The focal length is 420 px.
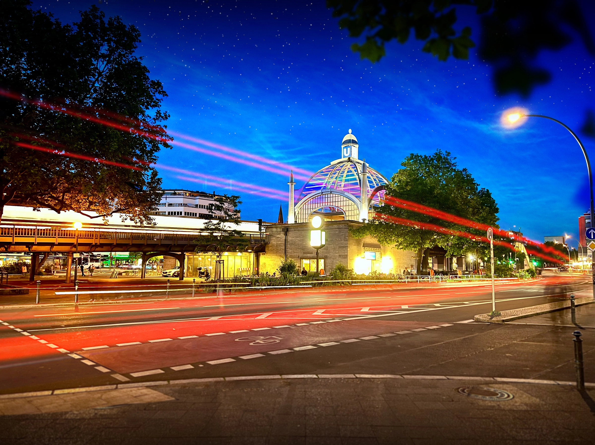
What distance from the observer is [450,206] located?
46281 millimetres

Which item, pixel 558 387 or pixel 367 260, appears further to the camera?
pixel 367 260

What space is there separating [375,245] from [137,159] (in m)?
33.1

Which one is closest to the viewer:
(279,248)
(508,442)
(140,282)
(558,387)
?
(508,442)

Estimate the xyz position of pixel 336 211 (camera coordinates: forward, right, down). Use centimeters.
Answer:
(6844, 635, -182)

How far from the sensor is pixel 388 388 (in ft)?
23.9

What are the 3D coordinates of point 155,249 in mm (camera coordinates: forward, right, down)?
(43844, -14899, 2858)

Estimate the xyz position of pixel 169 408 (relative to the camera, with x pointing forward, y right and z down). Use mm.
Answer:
(6129, -1876, 2731)

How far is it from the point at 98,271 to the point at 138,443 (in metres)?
83.0

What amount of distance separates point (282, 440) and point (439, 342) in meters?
7.82

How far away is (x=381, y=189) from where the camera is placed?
64.6 m

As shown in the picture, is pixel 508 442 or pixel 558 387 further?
pixel 558 387

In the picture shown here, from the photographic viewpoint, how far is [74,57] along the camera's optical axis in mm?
21312

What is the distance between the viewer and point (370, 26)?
3.39 meters

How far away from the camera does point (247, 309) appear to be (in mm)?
20000

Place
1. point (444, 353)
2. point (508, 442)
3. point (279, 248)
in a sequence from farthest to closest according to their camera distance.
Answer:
point (279, 248), point (444, 353), point (508, 442)

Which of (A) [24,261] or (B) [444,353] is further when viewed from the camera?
(A) [24,261]

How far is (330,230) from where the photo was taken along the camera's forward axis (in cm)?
4716

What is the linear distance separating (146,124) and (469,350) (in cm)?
2057

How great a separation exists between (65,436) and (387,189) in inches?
1843

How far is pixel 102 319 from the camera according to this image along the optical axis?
16.2 meters

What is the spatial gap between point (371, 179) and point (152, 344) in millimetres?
63101

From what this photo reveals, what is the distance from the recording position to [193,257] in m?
57.3
